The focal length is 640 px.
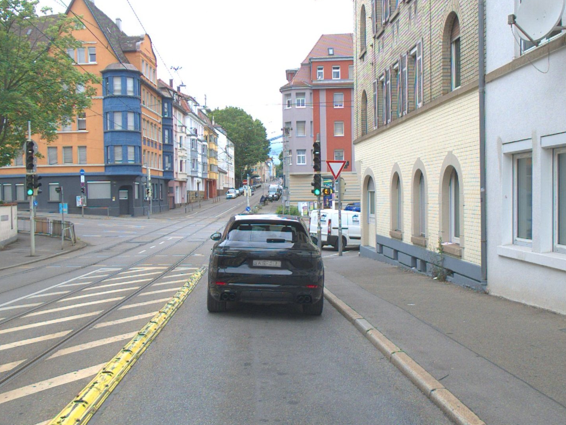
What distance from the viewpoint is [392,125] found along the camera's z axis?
19.9m

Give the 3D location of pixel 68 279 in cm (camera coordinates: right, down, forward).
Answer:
(-563, 168, 1660)

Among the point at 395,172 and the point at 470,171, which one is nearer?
the point at 470,171

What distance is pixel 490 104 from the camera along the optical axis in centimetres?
1204

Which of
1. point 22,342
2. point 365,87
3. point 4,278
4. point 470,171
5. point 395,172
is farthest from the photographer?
point 365,87

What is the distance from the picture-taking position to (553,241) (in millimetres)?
9946

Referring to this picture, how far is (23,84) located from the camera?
33.6 metres

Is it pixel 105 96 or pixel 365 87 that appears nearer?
pixel 365 87

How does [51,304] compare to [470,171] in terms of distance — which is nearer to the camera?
[51,304]

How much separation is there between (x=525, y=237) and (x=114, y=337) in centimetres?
710

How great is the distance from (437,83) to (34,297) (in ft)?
33.8

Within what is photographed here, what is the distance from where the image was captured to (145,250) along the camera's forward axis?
28243 mm

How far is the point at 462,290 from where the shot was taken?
1300 centimetres

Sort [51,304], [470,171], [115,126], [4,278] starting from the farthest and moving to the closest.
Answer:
1. [115,126]
2. [4,278]
3. [470,171]
4. [51,304]

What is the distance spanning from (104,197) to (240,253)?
59.1 metres

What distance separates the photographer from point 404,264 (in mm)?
18922

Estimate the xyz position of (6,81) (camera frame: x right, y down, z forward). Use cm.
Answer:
(-1628, -736, 3719)

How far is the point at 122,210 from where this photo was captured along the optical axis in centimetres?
6714

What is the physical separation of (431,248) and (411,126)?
3.80 meters

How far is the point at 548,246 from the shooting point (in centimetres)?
996

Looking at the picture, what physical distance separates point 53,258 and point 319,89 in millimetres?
57126

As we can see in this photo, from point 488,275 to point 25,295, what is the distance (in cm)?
942

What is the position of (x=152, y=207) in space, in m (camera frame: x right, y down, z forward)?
(-15.66, -0.63, 75.93)
